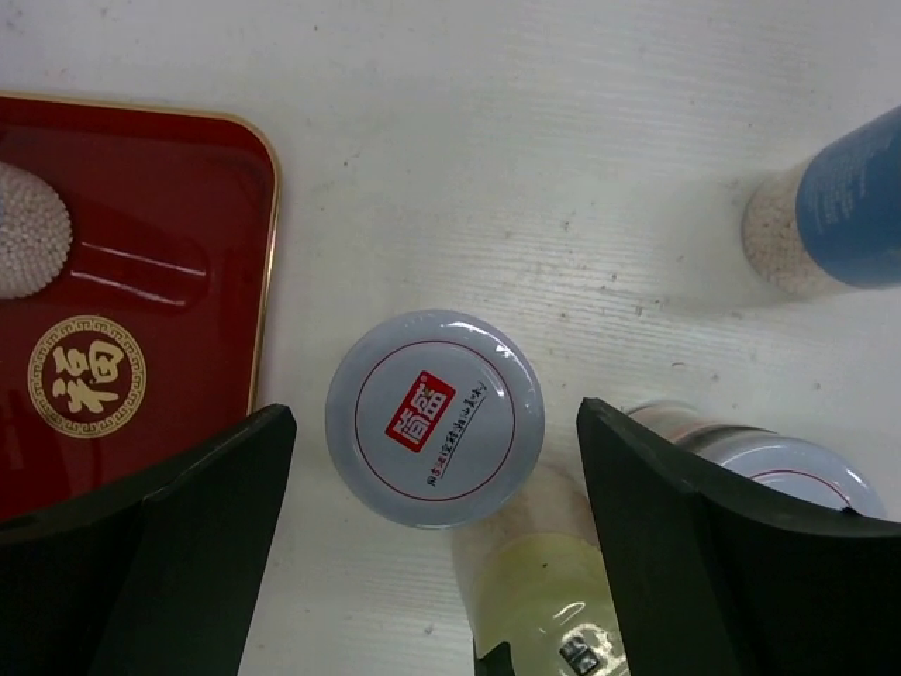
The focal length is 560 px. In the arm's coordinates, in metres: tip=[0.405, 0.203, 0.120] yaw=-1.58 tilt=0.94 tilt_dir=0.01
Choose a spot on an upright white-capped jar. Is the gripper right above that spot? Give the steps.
Upright white-capped jar: pixel (435, 416)
Going straight down, the gripper lands at: (435, 413)
Gap right in the image ≈ 0.000 m
Gap up in the image ≈ -0.001 m
Image right, in the arm's axes = (cos(yaw), sin(yaw)) = (cos(-1.58), sin(-1.58)) = (-0.009, -1.000)
Image up, in the arm's axes = (-sin(yaw), cos(yaw)) = (1.000, -0.009)
Move = gap right × image right + gap up × image up = 0.000 × (-0.009, -1.000) + (-0.001) × (1.000, -0.009) = (-0.001, 0.000) m
Target = tip + move = (0.405, 0.203) + (-0.001, 0.000) = (0.404, 0.203) m
Distance to move = √((-0.001)² + 0.000²) = 0.001 m
Lined up (within 0.02 m)? 0.001 < 0.02, so yes
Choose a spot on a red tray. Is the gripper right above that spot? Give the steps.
Red tray: pixel (169, 210)
Going straight down, the gripper lands at: (435, 413)
Gap right in the image ≈ -0.127 m
Gap up in the image ≈ 0.088 m
Image right, in the arm's axes = (cos(yaw), sin(yaw)) = (cos(-1.58), sin(-1.58)) = (-0.009, -1.000)
Image up, in the arm's axes = (-sin(yaw), cos(yaw)) = (1.000, -0.009)
Move = gap right × image right + gap up × image up = -0.127 × (-0.009, -1.000) + 0.088 × (1.000, -0.009) = (0.089, 0.126) m
Target = tip + move = (0.405, 0.203) + (0.089, 0.126) = (0.494, 0.329) m
Distance to move = √(0.089² + 0.126²) = 0.154 m
Lined up (within 0.02 m)? 0.154 ≥ 0.02, so no
